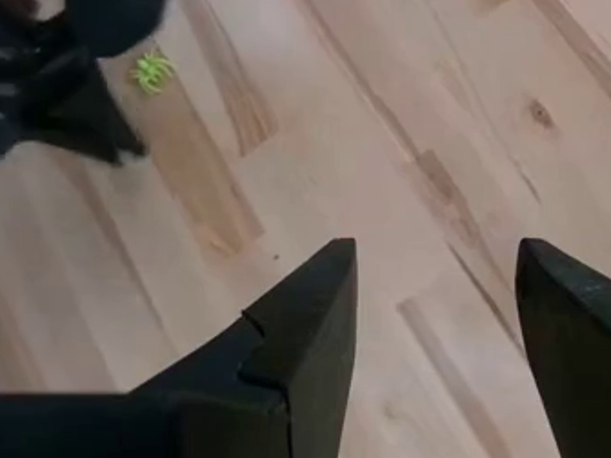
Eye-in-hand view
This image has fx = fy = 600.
Measured from the fingertips, the green spider @ (153, 73) is 34 cm away.
